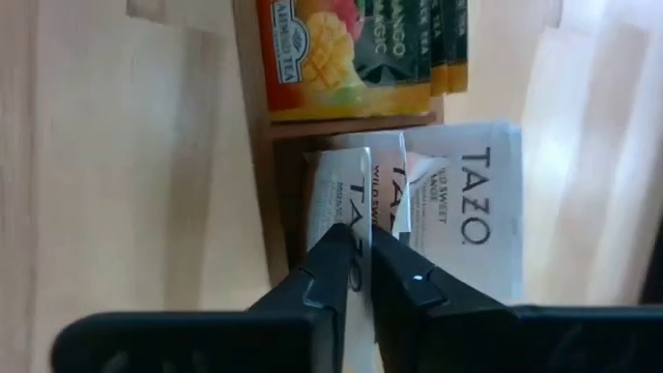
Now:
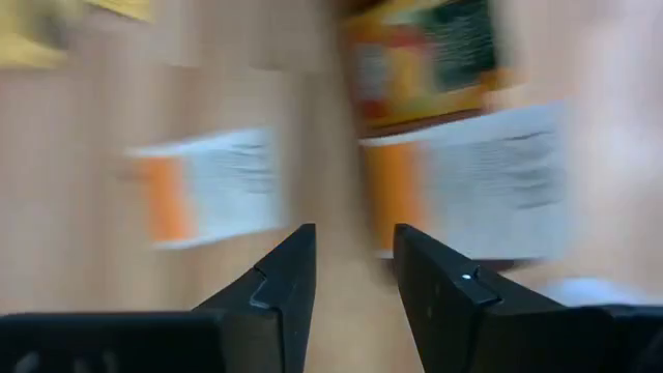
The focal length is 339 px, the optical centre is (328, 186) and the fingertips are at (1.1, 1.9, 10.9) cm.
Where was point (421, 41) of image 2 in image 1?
[351, 9]
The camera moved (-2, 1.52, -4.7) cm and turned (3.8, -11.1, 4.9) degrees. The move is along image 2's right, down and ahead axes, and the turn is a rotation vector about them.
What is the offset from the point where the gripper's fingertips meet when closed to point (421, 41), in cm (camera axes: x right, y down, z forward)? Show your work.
In image 1: (351, 9)
Lens distortion: small
Without the rotation = (351, 9) rotated by (-3.8, 11.1, -4.9) degrees = (402, 28)
Disparity in x = 402 - 421 = -19 px
Pixels from centre = 402 - 328 = 74 px
Depth = (focal length * move right - pixels from centre * move ahead) / disparity = (339 * (-2) - 74 * (-4.7)) / (-19) = (-678 - (-347.8)) / (-19) = -330.2 / (-19) = 17.4 cm
Right of the camera = (x - centre x) * depth / focal length = (421 - 328) * 17.4 / 339 = 4.8 cm
Down from the camera = (y - centre y) * depth / focal length = (41 - 186) * 17.4 / 339 = -7.4 cm
From the fingertips = (right, down, depth) - fingertips = (4.8, -7.4, 17.4) - (1.1, 1.9, 10.9) = (3.7, -9.3, 6.5) cm
Between the fingers? no
